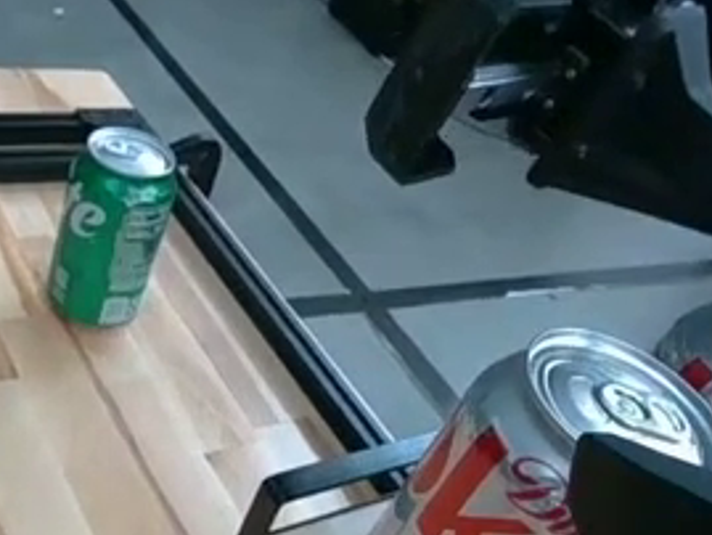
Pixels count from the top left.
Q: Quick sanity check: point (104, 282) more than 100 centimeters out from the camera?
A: No
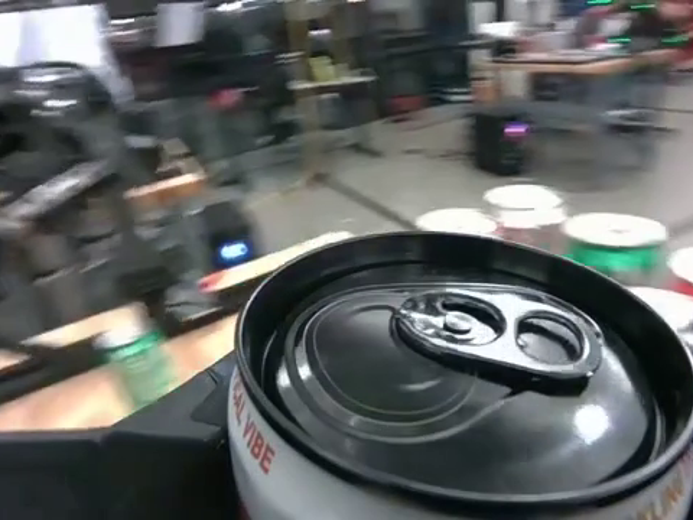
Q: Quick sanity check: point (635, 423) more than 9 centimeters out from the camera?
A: No
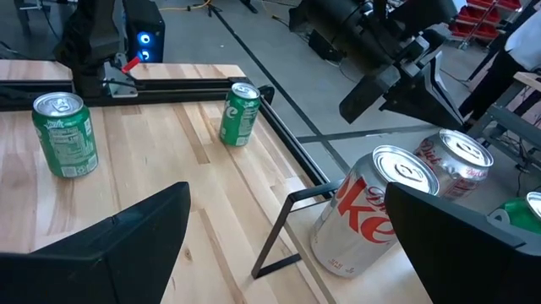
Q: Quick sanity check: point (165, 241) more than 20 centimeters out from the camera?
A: No
